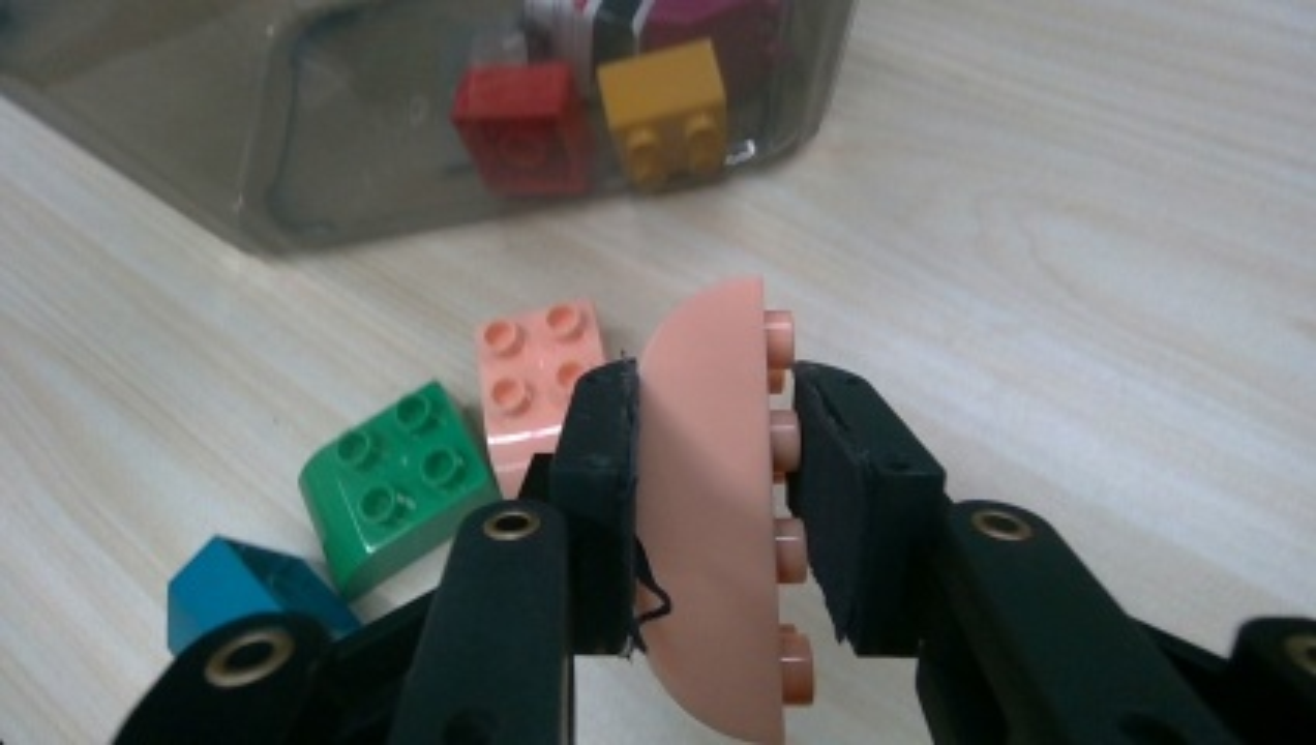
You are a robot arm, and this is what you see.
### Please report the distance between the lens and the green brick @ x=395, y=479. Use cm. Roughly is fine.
16 cm

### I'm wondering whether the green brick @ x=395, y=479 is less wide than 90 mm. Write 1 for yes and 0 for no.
1

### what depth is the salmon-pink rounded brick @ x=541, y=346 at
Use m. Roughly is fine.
0.17 m

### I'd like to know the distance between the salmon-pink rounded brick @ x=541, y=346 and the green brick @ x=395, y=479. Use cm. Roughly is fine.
5 cm

